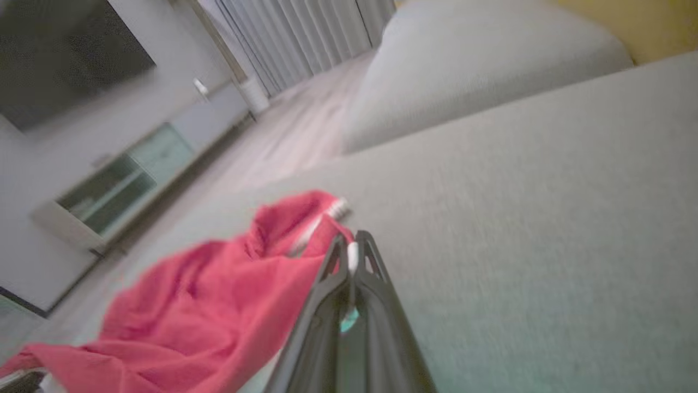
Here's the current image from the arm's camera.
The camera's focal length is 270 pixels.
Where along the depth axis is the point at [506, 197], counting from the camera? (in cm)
The depth is 21.2 centimetres.
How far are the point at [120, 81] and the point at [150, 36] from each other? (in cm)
They're about 70.1 centimetres apart.
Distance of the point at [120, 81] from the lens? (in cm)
The point at [120, 81] sits about 208.7 centimetres away.
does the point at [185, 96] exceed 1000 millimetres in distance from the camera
yes
